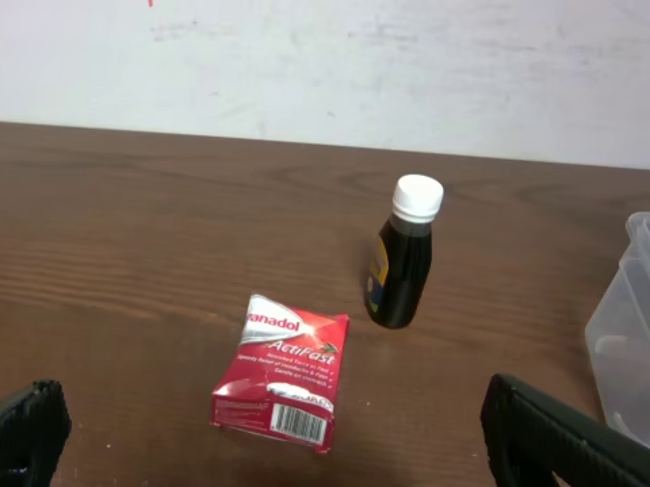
Operator: Which of the red Panadol packet and the container @ (642,323) sits nearer to my fingertips?
Robot: The red Panadol packet
Operator: 10 inches forward along the gripper axis — would that still leave it short of the bottle? Yes or no?
Robot: No
Operator: Left or right of the claw is the bottle?
Robot: Right
